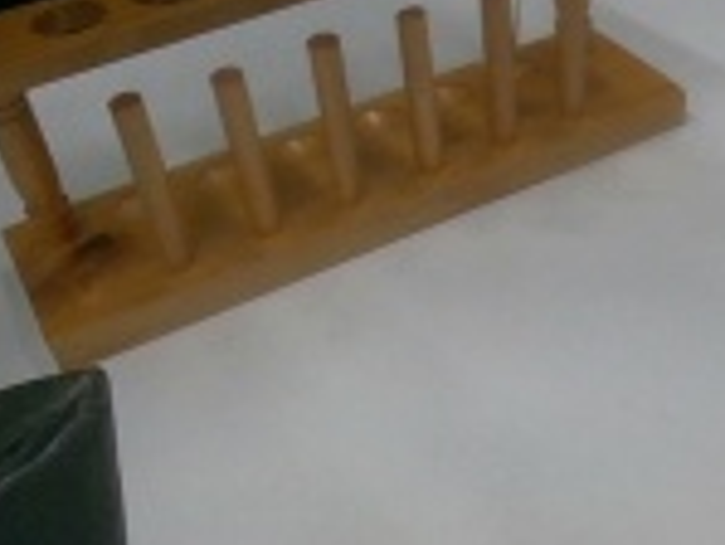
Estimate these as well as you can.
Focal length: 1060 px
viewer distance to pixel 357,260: 36.4 centimetres
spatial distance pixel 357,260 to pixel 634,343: 10.1 centimetres
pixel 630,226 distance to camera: 35.5 centimetres
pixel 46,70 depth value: 32.4 centimetres
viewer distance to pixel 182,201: 37.8 centimetres
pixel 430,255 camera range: 36.1 centimetres
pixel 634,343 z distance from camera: 31.3 centimetres
